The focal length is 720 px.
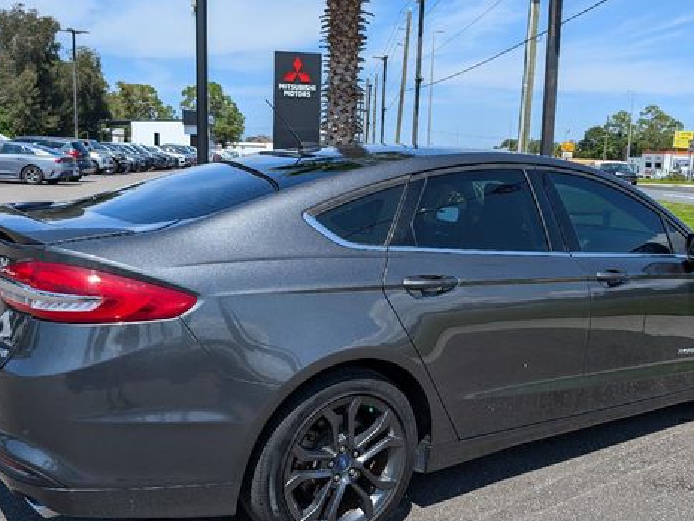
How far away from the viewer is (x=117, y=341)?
2.38m

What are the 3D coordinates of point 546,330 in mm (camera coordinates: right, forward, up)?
(919, 3269, -322)

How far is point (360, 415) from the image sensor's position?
9.50ft

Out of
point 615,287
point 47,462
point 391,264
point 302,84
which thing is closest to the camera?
point 47,462

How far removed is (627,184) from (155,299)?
277 cm

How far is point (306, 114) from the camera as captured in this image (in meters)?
14.5

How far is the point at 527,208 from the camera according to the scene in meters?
3.46

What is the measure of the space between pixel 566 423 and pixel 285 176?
1.80 metres

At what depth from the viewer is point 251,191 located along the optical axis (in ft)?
9.86

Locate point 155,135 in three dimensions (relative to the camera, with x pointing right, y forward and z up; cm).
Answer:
(-1999, 7748, 1315)

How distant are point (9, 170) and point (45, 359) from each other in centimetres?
2654

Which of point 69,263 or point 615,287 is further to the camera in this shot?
point 615,287

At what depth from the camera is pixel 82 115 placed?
69298mm

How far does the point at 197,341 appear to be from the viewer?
96.1 inches

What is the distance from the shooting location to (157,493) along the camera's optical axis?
2520 millimetres

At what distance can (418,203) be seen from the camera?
3.13m

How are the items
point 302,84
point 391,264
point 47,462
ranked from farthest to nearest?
point 302,84 > point 391,264 > point 47,462

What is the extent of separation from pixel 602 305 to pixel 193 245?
2.01 metres

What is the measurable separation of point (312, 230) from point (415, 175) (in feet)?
2.02

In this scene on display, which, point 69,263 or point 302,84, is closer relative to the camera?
point 69,263

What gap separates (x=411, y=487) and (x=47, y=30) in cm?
6961

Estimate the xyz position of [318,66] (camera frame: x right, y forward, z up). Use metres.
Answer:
(-0.57, 14.82, 3.94)
